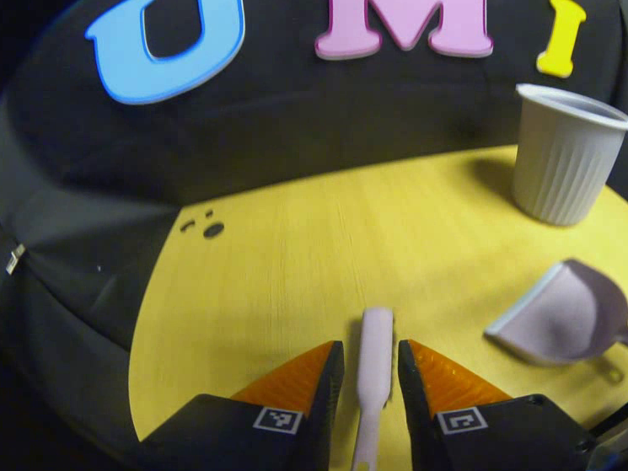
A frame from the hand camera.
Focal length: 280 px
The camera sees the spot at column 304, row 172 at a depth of 63 centimeters.
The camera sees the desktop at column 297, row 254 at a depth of 48 centimeters.
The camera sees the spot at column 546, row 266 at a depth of 30 centimeters.
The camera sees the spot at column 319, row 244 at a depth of 48 centimeters.
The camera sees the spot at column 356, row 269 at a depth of 42 centimeters.
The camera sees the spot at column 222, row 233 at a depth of 57 centimeters.
